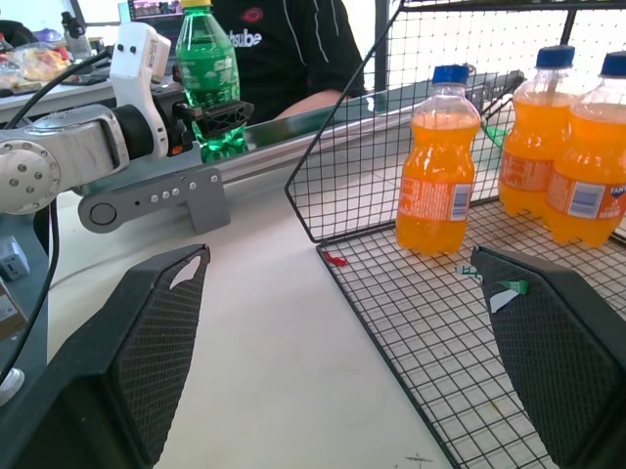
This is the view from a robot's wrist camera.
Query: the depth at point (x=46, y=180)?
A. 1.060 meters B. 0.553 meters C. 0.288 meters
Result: C
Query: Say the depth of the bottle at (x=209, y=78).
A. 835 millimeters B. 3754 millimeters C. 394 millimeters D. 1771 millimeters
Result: C
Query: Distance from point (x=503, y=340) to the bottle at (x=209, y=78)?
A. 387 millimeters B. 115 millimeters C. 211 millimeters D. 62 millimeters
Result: A
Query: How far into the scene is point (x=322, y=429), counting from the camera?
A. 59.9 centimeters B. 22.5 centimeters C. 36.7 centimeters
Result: B
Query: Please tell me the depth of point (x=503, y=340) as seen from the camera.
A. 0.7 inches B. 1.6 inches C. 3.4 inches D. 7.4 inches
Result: C
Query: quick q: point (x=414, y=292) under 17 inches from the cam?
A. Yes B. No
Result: A
